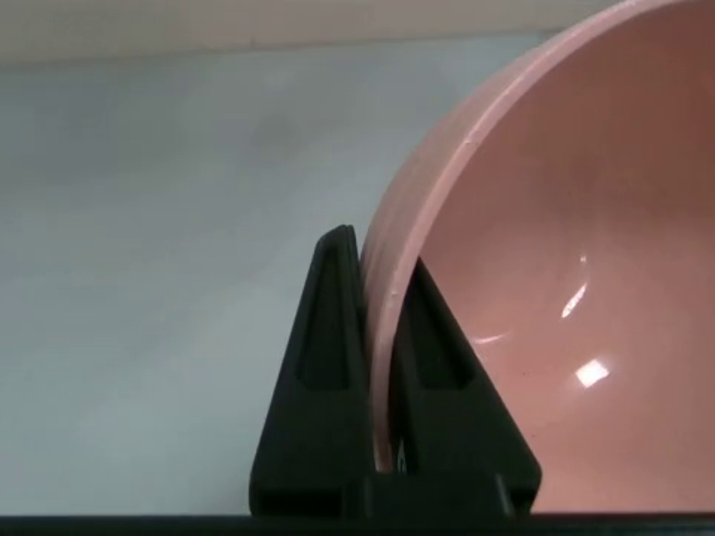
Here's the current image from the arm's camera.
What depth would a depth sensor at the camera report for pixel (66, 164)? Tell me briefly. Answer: Its depth is about 14.8 cm.
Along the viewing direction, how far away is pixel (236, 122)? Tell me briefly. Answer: I'd estimate 17.3 cm.
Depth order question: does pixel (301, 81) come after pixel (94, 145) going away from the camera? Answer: yes
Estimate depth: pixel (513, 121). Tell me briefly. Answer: About 13.0 cm from the camera.
